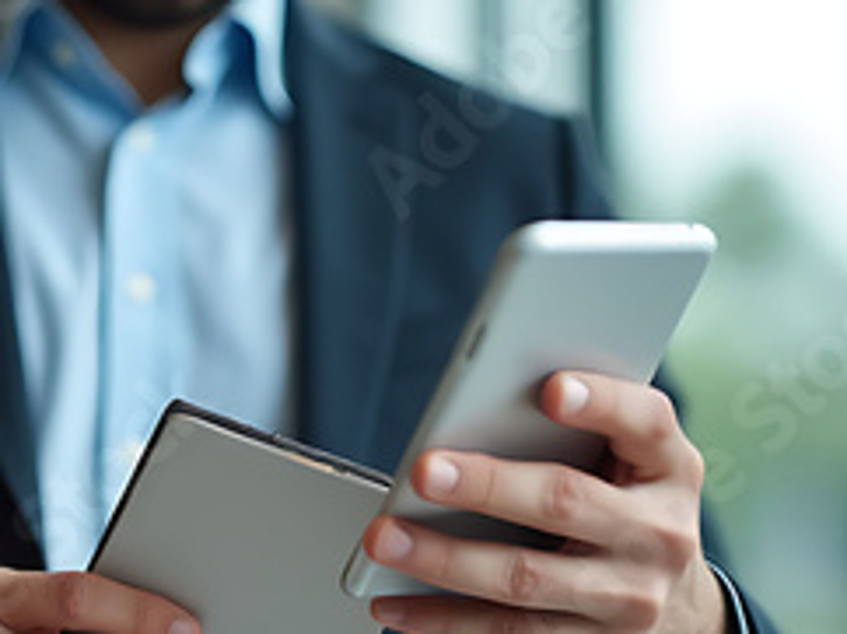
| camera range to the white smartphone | 926 mm |
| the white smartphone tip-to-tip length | 164 mm |
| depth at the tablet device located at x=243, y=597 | 1027 mm |
